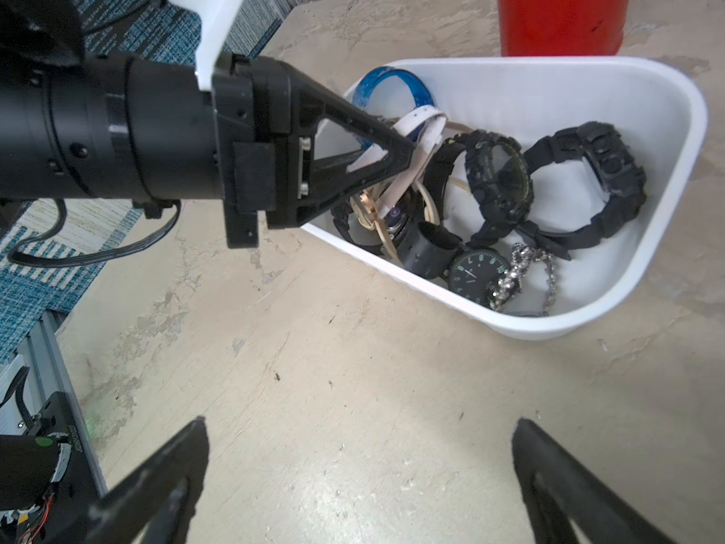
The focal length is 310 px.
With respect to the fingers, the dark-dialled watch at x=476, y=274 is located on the right.
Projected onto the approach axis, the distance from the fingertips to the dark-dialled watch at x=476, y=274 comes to 4.6in.
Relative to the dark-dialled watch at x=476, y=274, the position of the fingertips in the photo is lower.
